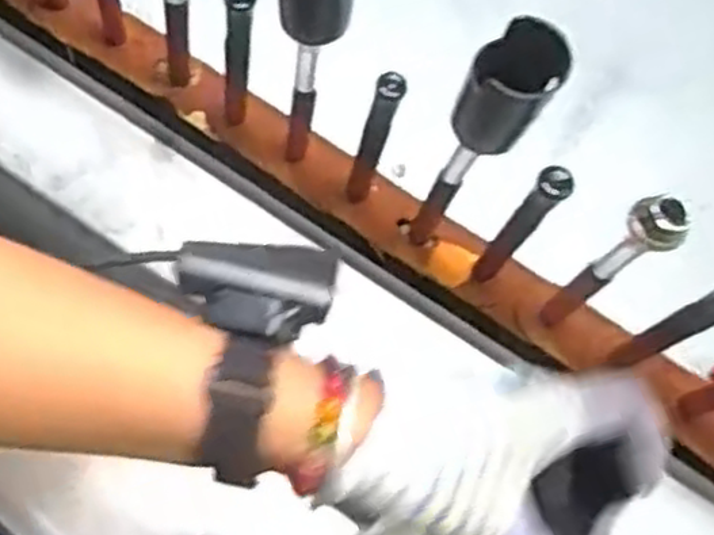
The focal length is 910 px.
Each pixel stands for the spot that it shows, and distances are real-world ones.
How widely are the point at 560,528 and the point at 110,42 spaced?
490 millimetres

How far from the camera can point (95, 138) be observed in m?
0.677

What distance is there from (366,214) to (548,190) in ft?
0.558

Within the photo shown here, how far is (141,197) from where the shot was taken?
2.179ft

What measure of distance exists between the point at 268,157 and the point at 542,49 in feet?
0.874

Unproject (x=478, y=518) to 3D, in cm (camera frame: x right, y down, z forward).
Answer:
(4.8, 10.0, 37.2)

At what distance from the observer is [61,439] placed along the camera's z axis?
379mm

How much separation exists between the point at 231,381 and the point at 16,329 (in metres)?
0.088

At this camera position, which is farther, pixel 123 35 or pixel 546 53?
pixel 123 35

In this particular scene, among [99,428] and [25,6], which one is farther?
[25,6]

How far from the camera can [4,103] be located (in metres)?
0.684

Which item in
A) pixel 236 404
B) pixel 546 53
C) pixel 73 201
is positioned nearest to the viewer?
pixel 236 404

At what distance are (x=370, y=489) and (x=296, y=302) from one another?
0.083 metres

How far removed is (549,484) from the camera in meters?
0.385

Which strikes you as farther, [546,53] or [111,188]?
[111,188]

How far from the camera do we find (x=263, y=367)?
37.1 centimetres

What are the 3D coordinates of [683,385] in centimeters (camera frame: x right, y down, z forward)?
(21.5, 8.0, 64.7)

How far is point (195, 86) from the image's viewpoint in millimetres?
682

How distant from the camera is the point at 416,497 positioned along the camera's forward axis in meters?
0.370

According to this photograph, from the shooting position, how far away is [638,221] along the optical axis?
49.4 centimetres

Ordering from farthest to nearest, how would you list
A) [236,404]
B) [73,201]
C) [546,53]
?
[73,201] > [546,53] > [236,404]

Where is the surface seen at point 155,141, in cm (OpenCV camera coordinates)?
(-15.4, -9.6, 68.6)

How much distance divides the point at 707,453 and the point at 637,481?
254 millimetres
